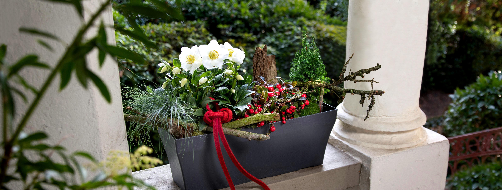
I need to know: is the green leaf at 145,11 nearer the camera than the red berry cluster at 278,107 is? Yep
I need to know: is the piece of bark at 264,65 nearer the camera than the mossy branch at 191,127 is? Nope
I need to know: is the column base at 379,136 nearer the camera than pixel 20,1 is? Nope
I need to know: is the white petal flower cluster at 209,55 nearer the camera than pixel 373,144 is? Yep
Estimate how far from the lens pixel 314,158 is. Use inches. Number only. 51.3
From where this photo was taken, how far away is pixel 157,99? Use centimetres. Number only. 110.8
